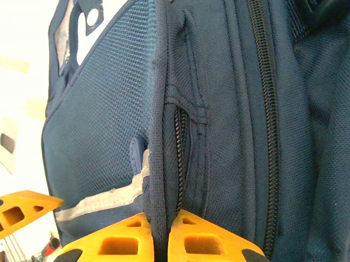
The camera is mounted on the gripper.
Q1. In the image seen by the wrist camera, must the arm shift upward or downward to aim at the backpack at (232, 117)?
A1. up

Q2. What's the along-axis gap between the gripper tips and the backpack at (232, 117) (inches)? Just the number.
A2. 1.4

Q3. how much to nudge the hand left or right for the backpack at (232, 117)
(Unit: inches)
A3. right: 1.3

